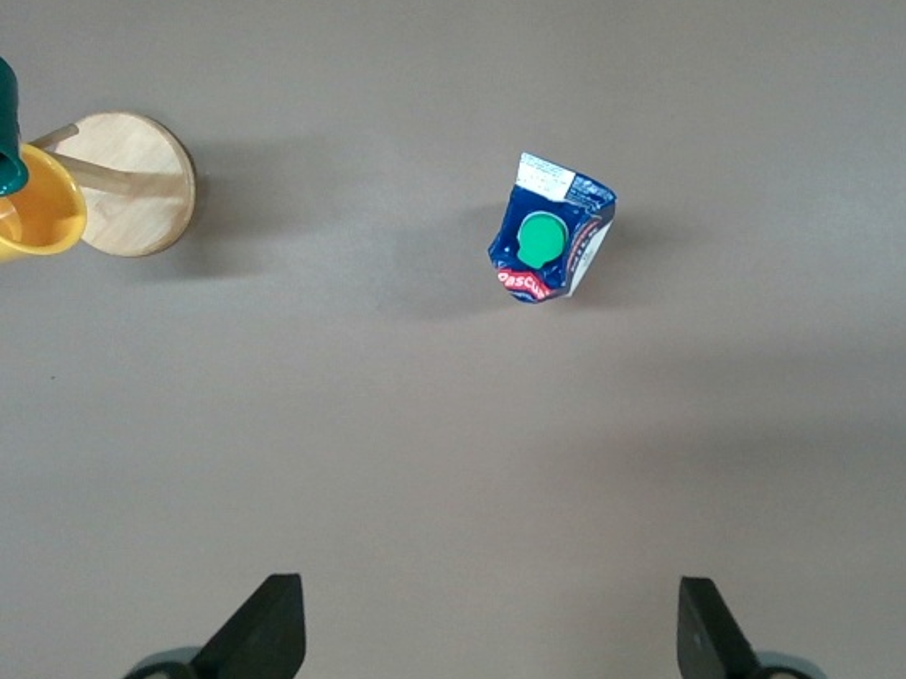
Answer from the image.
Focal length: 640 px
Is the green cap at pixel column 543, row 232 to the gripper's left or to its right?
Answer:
right
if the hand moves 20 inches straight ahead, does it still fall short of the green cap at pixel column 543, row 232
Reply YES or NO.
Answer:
NO
